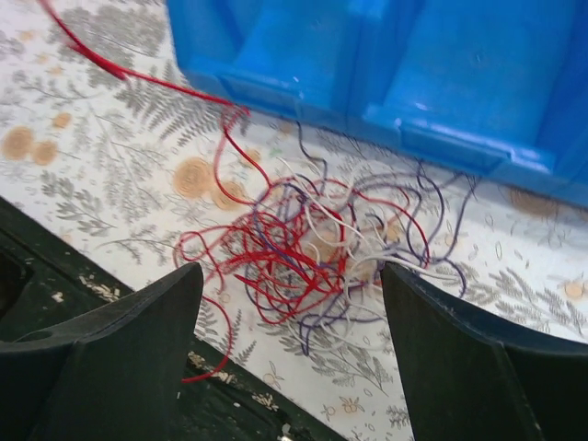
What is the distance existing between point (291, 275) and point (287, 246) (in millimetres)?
25

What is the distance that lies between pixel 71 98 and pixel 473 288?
43.6cm

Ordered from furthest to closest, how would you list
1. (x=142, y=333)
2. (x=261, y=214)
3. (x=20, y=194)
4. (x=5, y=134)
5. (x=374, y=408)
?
(x=5, y=134), (x=20, y=194), (x=261, y=214), (x=374, y=408), (x=142, y=333)

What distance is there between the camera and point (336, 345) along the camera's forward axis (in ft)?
0.907

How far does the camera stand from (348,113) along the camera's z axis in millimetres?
263

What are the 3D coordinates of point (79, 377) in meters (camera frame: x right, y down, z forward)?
(-0.040, 0.029, 0.066)

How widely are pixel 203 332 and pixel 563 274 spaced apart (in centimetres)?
28.0

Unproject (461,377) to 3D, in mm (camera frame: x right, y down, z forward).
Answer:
(37, 35, 79)

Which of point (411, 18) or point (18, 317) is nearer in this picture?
point (411, 18)

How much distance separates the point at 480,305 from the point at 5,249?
44.0 cm

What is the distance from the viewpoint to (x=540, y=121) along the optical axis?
29.0cm

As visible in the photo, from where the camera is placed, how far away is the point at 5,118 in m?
0.401

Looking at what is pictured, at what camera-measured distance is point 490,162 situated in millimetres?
248

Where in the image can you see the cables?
(311, 247)

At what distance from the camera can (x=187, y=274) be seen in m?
0.128

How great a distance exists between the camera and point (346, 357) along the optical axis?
0.273 m

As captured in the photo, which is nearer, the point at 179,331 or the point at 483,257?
the point at 179,331

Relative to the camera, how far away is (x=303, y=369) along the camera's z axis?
0.277m
